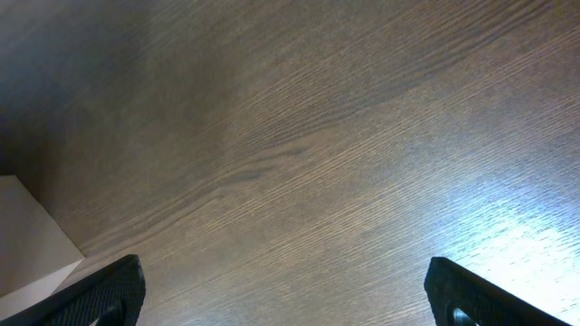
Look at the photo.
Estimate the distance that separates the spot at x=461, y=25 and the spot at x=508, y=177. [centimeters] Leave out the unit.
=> 14.3
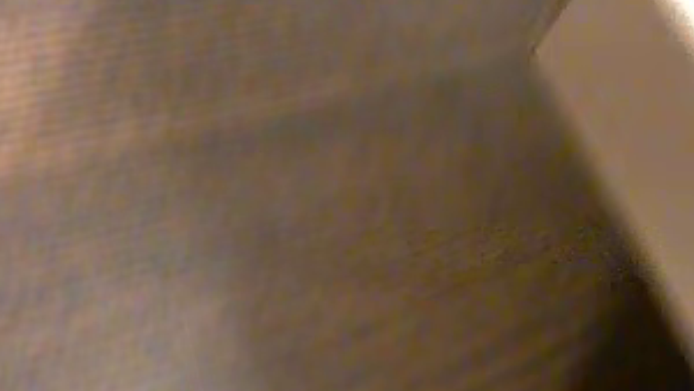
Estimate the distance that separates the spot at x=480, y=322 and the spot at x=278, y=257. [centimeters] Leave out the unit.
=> 6.5
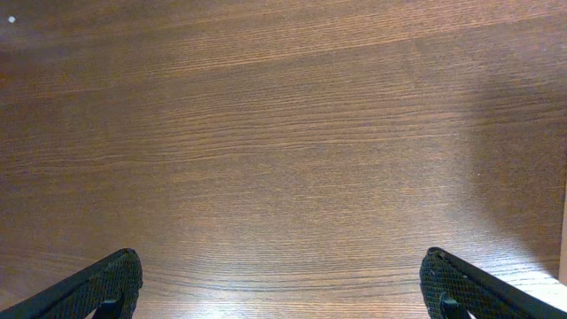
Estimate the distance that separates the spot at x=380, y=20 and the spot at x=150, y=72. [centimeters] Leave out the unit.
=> 28.0
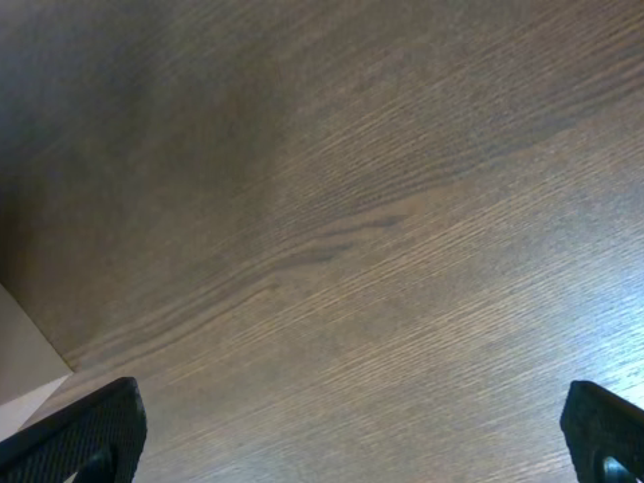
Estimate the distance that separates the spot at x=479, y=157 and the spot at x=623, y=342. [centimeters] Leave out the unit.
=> 14.6
